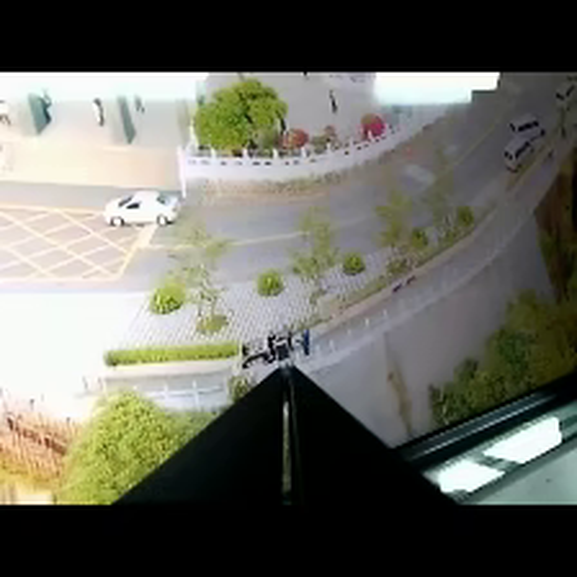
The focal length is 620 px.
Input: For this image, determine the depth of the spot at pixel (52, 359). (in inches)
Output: 13.7in
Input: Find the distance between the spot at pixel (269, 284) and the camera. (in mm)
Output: 431mm
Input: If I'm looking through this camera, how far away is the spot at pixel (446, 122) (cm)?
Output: 53.2cm
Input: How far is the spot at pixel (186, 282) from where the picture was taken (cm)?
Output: 39.6cm
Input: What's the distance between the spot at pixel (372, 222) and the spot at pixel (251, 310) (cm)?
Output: 13.0cm
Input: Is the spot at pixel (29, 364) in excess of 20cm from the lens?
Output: Yes
